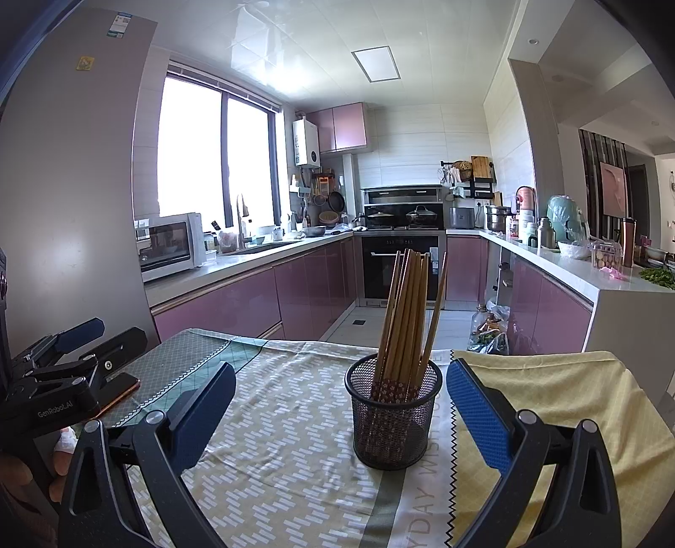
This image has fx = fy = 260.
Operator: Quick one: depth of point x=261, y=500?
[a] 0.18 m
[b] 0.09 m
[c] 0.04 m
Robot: a
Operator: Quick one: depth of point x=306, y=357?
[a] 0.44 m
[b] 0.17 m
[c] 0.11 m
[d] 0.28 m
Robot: a
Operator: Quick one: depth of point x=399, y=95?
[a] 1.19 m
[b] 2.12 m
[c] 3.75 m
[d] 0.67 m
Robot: b
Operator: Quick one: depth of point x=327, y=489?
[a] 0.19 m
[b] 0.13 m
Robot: a
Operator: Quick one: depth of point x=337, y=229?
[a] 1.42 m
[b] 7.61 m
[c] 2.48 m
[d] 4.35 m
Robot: c
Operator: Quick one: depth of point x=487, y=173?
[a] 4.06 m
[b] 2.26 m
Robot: b
